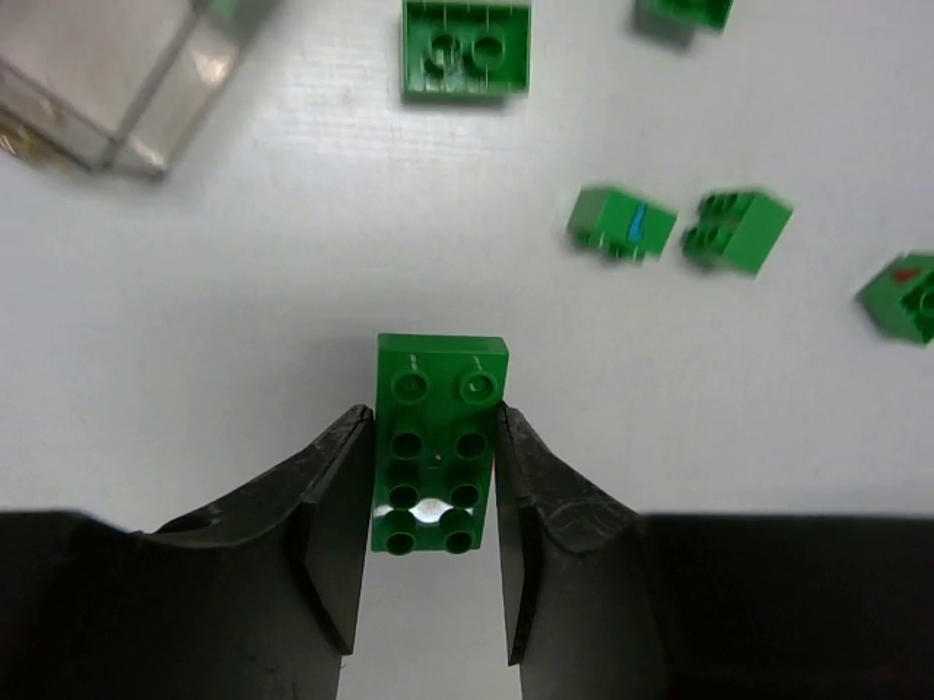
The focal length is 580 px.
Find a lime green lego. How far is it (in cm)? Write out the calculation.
Position in the image: (896, 298)
Opposite edges: (896, 260), (896, 337)
Span in the image = 337 - 260 = 77 px
True span ≈ 3.8 cm
Distance from the camera = focal length * true span / span in the image = 580 * 3.8 / 77 = 28.6 cm
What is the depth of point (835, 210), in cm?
27.3
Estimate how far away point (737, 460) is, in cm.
29.9
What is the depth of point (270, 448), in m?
0.259
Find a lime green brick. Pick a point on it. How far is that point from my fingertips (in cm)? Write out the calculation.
Where the fingertips would meet: at (435, 420), depth ≈ 14.9 cm
Lime green brick: at (618, 222), depth ≈ 22.6 cm
Forward = object depth - fingertip depth = 22.6 - 14.9 = 7.7 cm
Right of the fingertips ≈ 6.9 cm
Down from the fingertips ≈ -6.9 cm
Total distance = sqrt(forward^2 + right^2 + down^2) = sqrt(7.7^2 + 6.9^2 + (-6.9)^2) = 12.4 cm
